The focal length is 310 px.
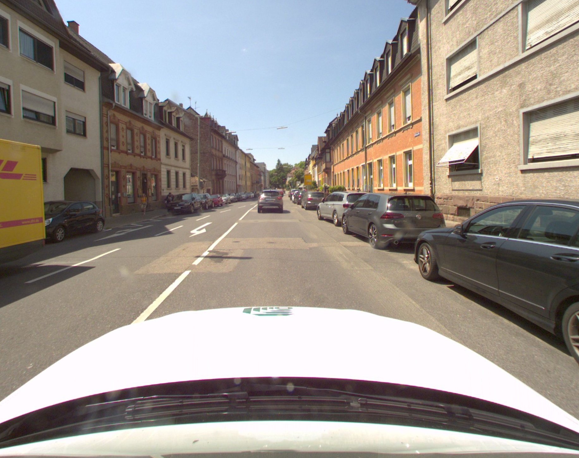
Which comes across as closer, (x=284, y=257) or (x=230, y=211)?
(x=284, y=257)

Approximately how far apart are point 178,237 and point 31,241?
4405mm

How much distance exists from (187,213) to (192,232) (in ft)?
37.3

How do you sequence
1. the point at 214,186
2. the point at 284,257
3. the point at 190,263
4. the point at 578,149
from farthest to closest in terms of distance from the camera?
1. the point at 214,186
2. the point at 578,149
3. the point at 284,257
4. the point at 190,263

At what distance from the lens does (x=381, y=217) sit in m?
7.81

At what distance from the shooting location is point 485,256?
4001 millimetres

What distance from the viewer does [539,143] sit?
27.9 feet

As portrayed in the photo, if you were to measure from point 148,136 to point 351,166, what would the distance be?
1953 centimetres

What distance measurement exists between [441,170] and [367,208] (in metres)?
6.50

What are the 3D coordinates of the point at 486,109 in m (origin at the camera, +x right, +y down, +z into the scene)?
(6.27, -3.81, 10.06)

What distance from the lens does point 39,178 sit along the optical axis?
6.28 metres

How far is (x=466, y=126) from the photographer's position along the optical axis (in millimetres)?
11228

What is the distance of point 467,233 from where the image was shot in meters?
4.44

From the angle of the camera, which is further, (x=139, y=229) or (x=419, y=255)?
(x=139, y=229)

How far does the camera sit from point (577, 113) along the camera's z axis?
7.40 metres

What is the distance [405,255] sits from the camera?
23.8ft

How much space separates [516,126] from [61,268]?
1218 centimetres

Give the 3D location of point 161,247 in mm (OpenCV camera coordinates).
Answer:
(-3614, 494, 8386)

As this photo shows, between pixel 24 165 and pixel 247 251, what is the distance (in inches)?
203

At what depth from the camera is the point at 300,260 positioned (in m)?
6.80

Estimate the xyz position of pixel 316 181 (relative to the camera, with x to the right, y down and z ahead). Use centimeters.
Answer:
(659, -1219, 7885)

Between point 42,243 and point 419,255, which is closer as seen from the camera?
point 419,255

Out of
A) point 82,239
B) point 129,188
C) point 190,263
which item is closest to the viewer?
point 190,263
